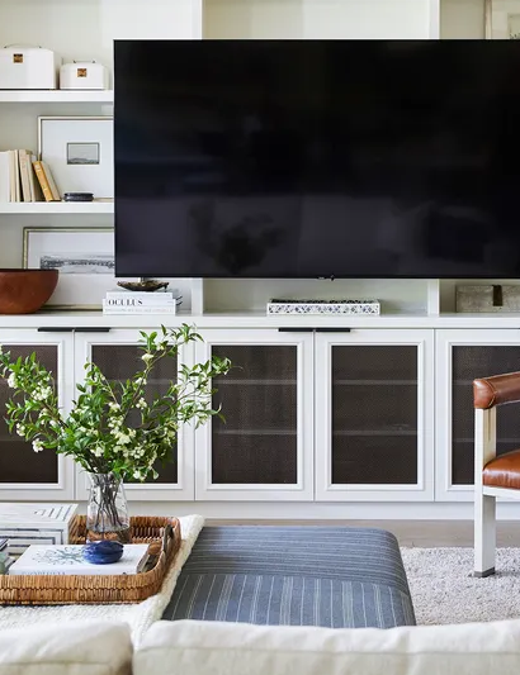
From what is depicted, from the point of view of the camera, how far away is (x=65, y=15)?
5268mm

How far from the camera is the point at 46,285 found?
5053 mm

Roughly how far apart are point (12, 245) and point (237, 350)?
47.1 inches

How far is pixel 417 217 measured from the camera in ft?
16.2

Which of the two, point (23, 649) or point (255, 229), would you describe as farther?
point (255, 229)

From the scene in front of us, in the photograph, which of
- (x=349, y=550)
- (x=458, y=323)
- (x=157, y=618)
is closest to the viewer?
(x=157, y=618)

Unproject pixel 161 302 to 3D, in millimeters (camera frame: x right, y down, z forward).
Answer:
(-405, -148, 5020)

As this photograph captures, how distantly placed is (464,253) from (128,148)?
1.44m

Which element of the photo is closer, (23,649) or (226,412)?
(23,649)

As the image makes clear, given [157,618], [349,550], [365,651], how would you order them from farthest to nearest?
[349,550], [157,618], [365,651]

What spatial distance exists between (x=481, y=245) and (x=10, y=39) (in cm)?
224

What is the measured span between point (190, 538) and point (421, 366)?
207 centimetres

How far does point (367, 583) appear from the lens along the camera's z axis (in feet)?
8.83

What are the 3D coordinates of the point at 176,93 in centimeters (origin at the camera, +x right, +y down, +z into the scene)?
(-34, -100, 492)

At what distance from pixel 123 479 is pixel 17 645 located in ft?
5.37

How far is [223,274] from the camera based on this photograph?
4.98 meters

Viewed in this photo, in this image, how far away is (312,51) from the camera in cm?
487

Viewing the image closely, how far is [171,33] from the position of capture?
17.2 ft

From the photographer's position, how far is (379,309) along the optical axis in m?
5.07

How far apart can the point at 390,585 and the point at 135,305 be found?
2.55 metres

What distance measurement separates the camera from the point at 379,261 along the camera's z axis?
16.3ft

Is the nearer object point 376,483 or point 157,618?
point 157,618

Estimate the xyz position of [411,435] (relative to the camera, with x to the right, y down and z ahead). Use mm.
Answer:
(610, 391, 4913)
